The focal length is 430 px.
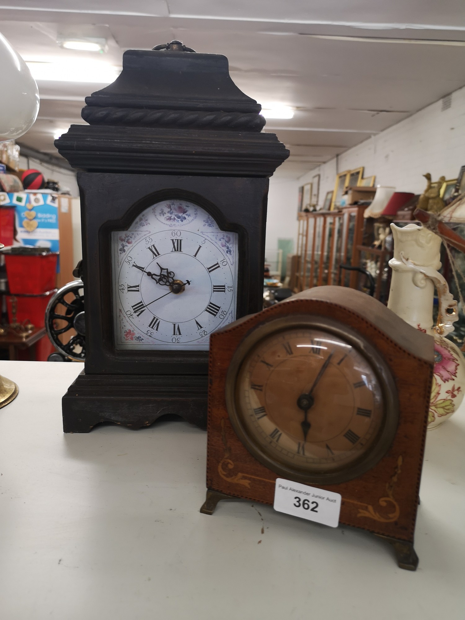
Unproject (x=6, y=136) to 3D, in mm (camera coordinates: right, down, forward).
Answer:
(-381, -292, 731)

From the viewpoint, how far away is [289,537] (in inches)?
21.9

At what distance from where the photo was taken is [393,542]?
523mm

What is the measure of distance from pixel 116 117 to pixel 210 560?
0.65 metres

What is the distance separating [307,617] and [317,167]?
9344mm

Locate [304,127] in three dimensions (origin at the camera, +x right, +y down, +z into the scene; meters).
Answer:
(0.92, -2.32, 5.50)

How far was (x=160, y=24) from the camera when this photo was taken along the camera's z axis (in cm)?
269

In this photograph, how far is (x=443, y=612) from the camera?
455 mm

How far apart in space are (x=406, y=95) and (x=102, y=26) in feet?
8.64

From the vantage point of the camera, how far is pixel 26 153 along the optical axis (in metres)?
8.03

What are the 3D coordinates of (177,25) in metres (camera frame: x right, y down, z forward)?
(-0.34, -1.76, 2.69)

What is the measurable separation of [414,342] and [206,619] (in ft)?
1.25

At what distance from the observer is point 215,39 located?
9.38 feet

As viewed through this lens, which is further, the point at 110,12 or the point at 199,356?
the point at 110,12

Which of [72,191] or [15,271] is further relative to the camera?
[72,191]

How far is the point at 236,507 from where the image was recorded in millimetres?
612

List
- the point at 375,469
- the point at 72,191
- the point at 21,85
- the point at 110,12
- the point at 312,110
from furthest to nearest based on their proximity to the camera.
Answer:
the point at 72,191
the point at 312,110
the point at 110,12
the point at 21,85
the point at 375,469

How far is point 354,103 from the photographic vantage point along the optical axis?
426cm

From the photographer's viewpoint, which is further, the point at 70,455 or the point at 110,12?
the point at 110,12

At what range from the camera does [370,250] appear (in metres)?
3.99

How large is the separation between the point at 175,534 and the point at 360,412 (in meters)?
0.28

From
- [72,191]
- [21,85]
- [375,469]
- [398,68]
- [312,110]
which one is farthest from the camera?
[72,191]

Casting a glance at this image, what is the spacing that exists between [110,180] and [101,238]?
10 cm
